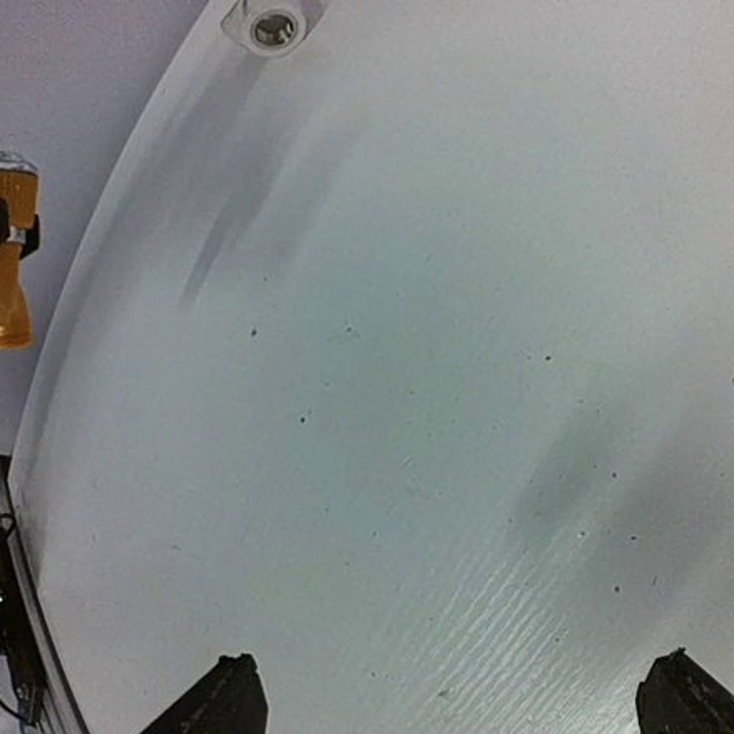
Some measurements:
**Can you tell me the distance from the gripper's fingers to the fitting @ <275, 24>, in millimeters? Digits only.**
346

